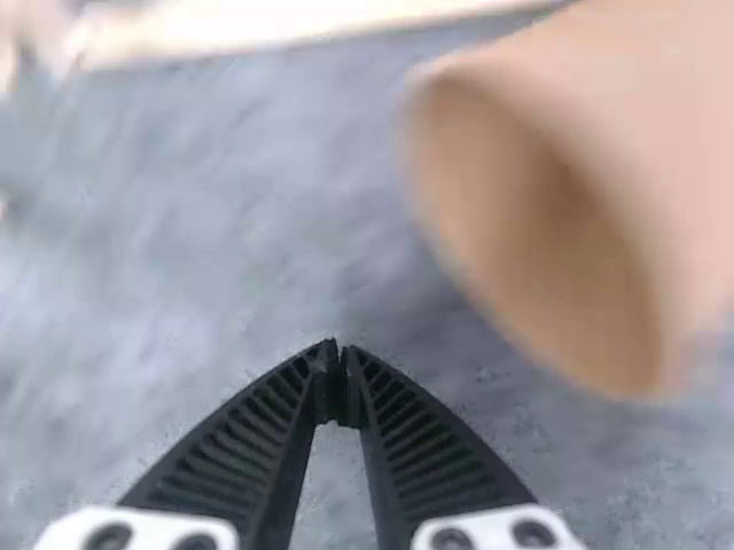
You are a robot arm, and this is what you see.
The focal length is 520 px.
(1) For this image, determine the depth of point (501, 275).
Solution: About 13.4 cm.
(2) For this image, determine the depth of point (335, 213).
Solution: About 13.9 cm.
(3) For this image, determine the depth of point (219, 92).
Solution: About 14.4 cm.
(4) For this image, determine the depth of point (353, 37).
Solution: About 14.3 cm.
